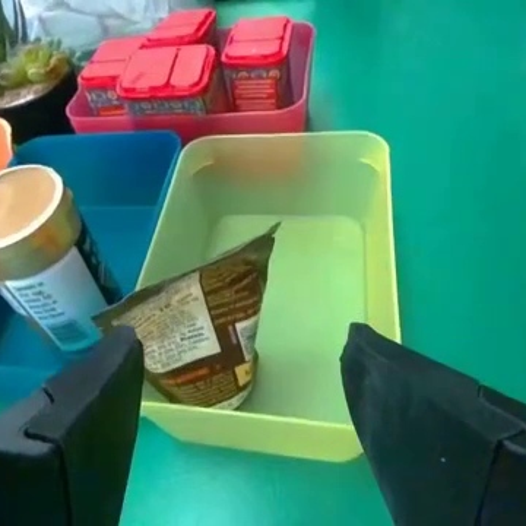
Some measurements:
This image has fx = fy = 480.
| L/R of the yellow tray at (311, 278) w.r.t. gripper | right |
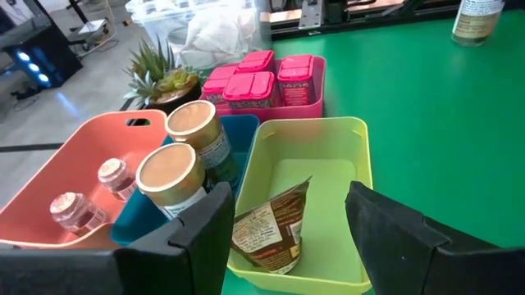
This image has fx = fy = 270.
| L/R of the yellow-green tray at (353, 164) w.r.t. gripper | right |
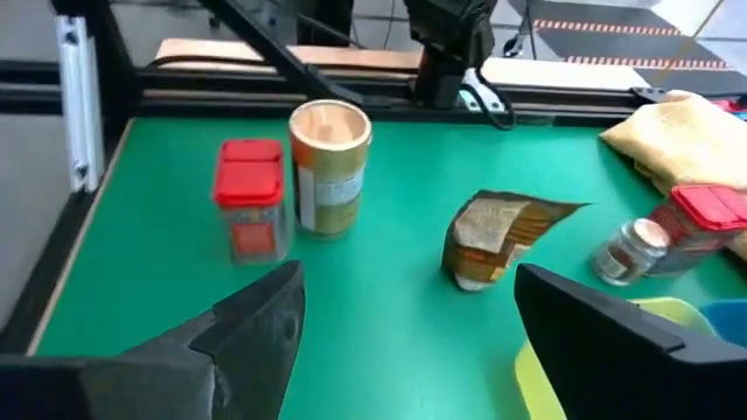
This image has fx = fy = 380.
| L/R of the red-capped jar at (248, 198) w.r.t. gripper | left |
